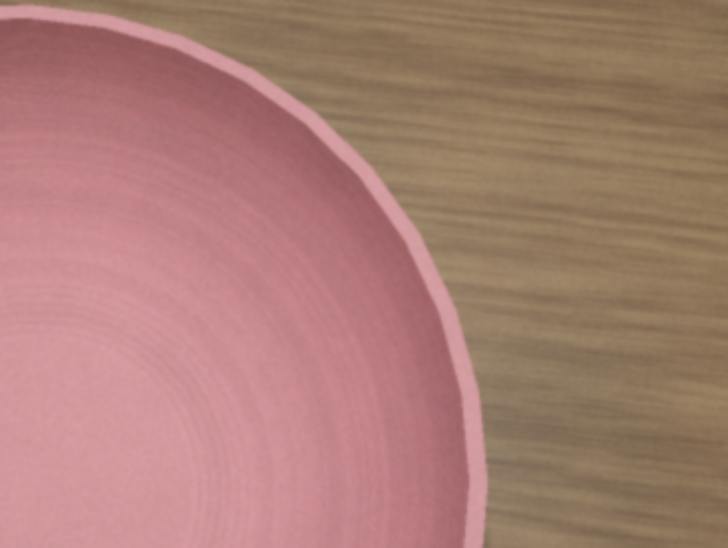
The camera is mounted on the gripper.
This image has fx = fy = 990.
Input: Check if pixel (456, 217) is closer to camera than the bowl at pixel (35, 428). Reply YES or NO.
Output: NO.
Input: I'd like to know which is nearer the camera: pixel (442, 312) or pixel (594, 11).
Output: Pixel (442, 312).
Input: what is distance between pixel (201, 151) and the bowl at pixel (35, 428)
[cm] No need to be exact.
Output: Around 7 cm.
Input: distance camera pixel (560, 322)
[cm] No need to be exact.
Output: Around 23 cm.
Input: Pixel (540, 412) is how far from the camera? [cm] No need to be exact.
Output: Around 23 cm.
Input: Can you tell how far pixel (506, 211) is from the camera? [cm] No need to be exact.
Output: Around 24 cm.
